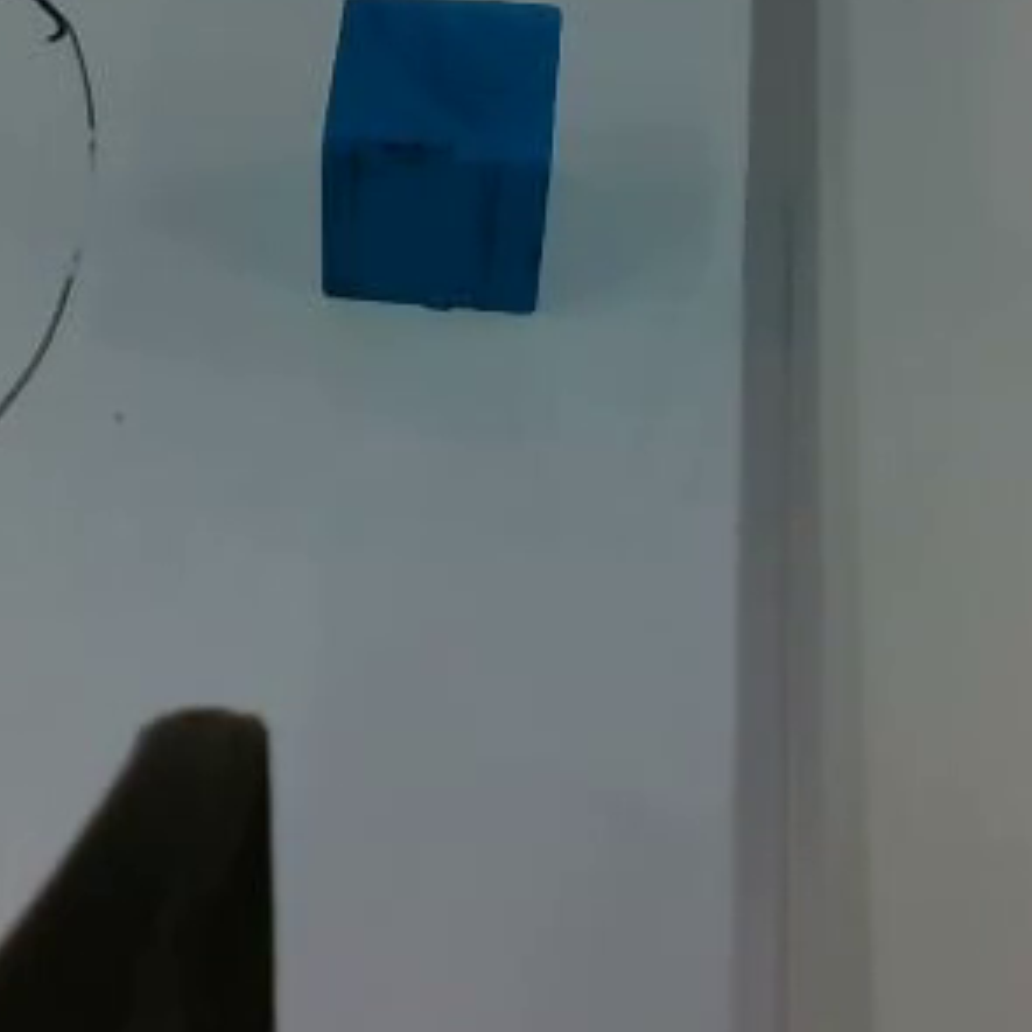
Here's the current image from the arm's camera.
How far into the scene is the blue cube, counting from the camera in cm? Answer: approx. 45.6 cm
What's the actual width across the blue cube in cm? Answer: approx. 4.8 cm
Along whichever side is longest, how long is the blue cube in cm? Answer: approx. 6.8 cm
